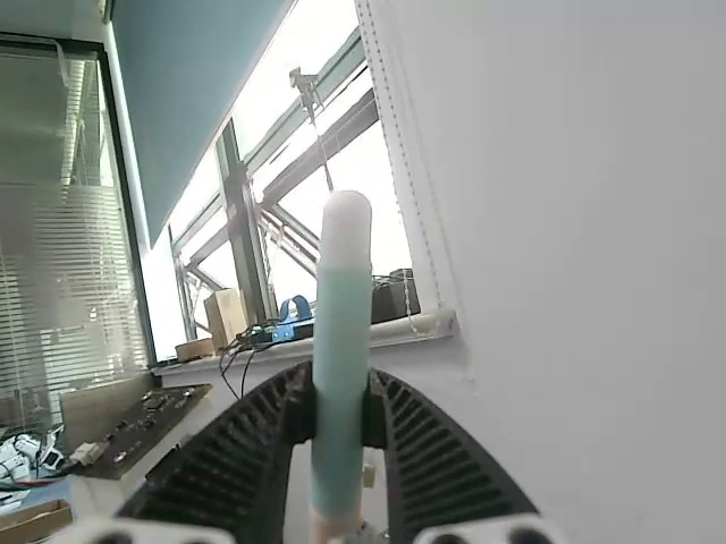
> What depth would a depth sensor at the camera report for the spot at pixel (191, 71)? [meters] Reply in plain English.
Looks like 1.48 m.
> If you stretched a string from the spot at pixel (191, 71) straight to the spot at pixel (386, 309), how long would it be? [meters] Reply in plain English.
Looks like 1.09 m.
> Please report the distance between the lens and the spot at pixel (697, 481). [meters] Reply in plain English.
Maybe 0.44 m.
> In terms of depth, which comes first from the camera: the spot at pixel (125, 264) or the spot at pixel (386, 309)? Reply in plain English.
That would be the spot at pixel (386, 309).
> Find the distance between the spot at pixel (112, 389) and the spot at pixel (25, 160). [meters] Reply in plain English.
Close to 1.12 m.
